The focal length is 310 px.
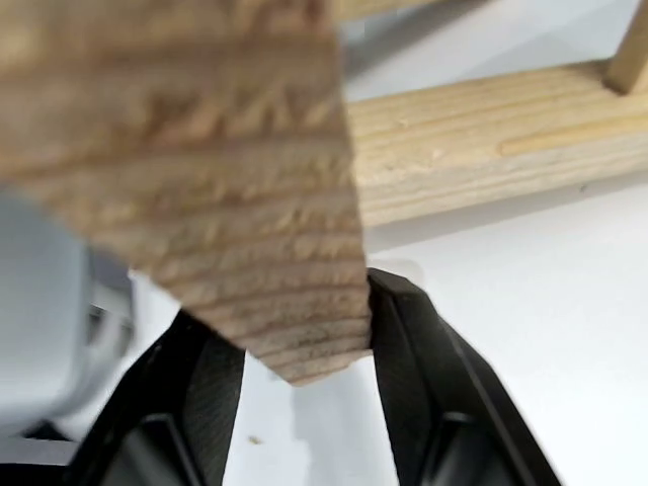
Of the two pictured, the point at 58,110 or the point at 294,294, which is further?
the point at 294,294

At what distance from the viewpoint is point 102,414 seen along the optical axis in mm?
57

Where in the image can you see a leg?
(486, 153)

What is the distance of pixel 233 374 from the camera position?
0.237 ft

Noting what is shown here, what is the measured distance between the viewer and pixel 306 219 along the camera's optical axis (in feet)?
0.180

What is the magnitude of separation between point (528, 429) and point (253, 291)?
5.8cm

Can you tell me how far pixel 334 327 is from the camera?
75 mm

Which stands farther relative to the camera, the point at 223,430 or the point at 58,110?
the point at 223,430

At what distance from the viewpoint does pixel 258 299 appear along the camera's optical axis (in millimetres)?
62

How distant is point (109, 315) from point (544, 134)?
231 mm

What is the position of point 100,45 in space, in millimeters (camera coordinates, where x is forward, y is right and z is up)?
(35, -25, 25)

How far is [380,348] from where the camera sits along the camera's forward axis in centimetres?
7.4

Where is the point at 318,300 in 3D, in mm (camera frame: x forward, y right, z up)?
(66, 0, -9)

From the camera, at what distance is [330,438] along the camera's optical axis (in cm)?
12.9

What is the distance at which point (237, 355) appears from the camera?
0.074 m

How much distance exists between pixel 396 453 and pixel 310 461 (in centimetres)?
7.6

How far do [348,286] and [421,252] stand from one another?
0.100 meters

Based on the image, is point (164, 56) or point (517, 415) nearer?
point (164, 56)
